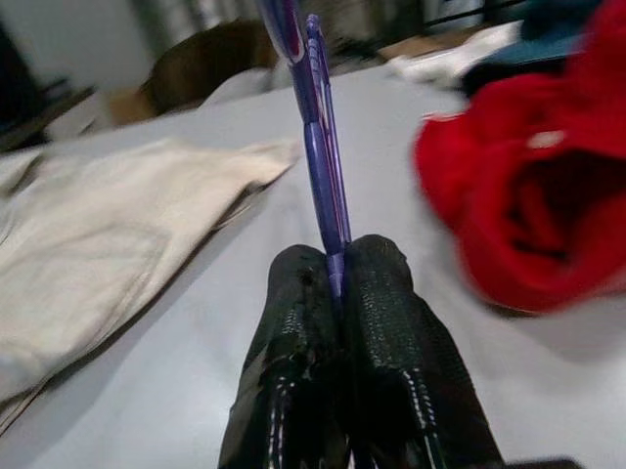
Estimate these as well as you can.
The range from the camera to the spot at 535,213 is 20.3 cm.
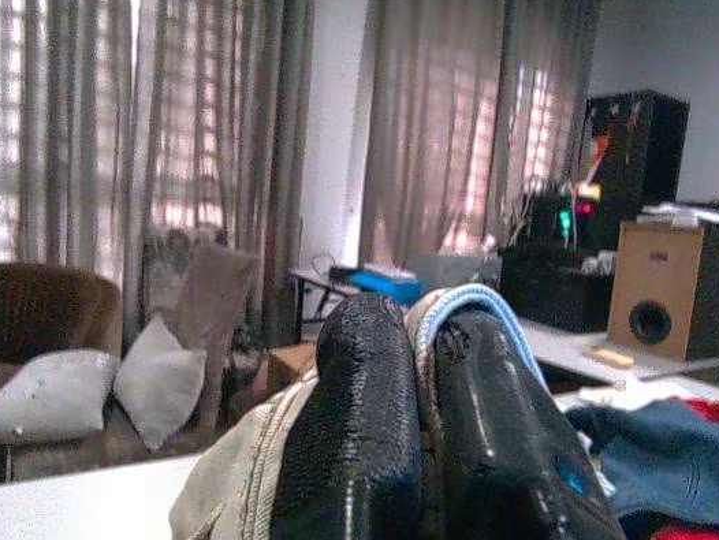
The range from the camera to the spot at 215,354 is 129.8 cm.
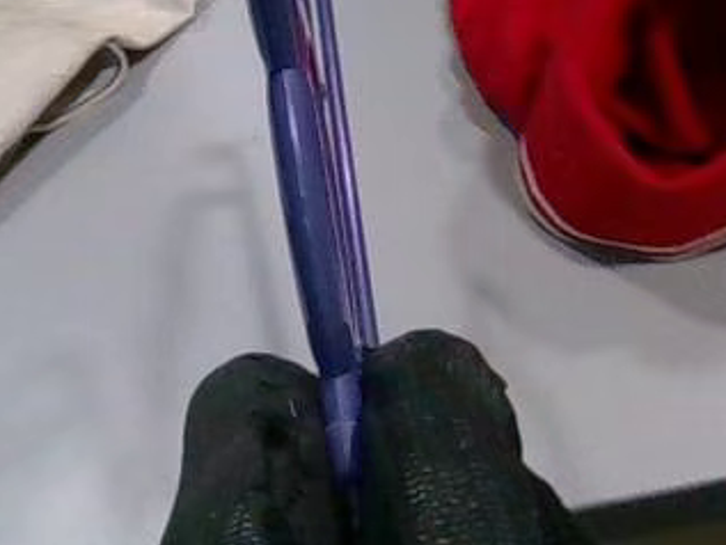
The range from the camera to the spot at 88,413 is 24.8 cm.
